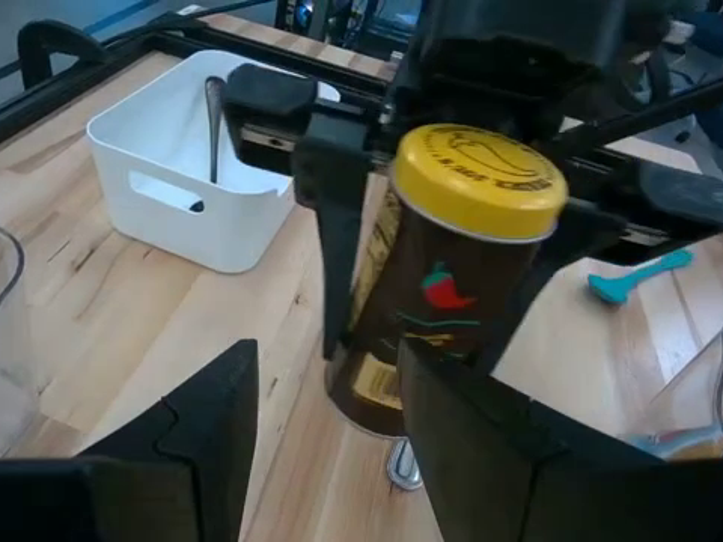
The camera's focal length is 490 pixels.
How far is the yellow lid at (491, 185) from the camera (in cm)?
13.0
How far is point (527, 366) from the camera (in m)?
0.352
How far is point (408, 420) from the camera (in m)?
0.099
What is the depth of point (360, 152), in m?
0.171
